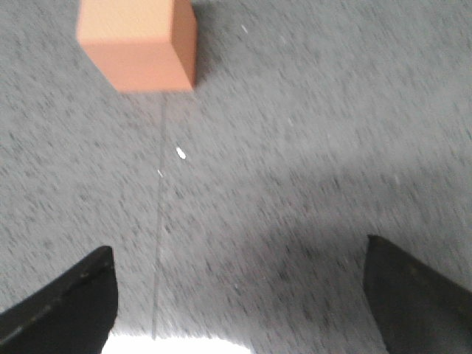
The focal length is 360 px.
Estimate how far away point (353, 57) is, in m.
0.279
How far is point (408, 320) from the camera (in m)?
0.090
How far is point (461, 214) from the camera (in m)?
0.239
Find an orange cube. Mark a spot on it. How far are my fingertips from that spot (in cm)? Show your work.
Where the fingertips would meet: pixel (242, 268), depth ≈ 11.7 cm
Orange cube: pixel (140, 42), depth ≈ 22.8 cm
Ahead = object depth - fingertip depth = 22.8 - 11.7 = 11.1 cm
Right of the fingertips ≈ -6.1 cm
Down from the fingertips ≈ -11.1 cm
Straight-line distance = √(ahead² + right² + down²) = √(11.1² + (-6.1)² + (-11.1)²) = 16.8 cm
